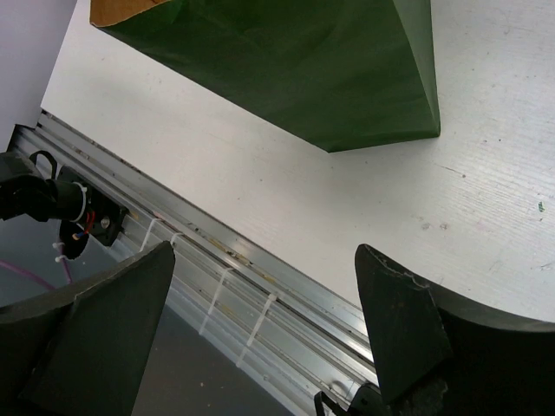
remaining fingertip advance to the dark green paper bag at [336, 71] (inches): 3.8
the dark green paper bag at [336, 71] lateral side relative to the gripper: right
